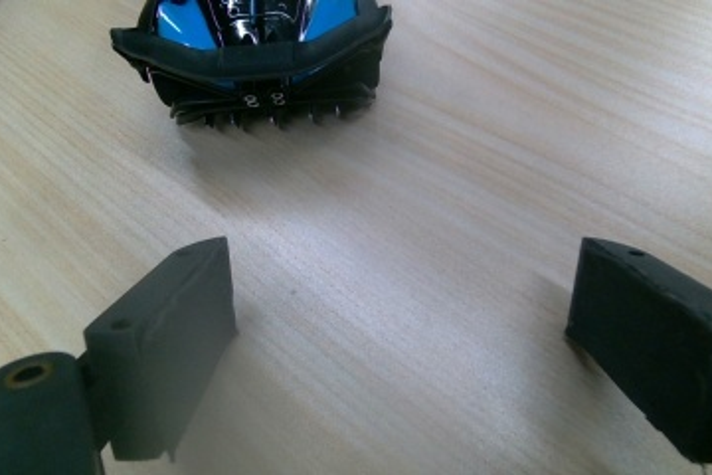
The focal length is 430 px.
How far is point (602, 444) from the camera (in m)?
0.090
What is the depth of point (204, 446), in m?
0.091
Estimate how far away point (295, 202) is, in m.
0.120
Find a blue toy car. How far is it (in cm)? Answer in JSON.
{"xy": [236, 58], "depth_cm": 11.1}
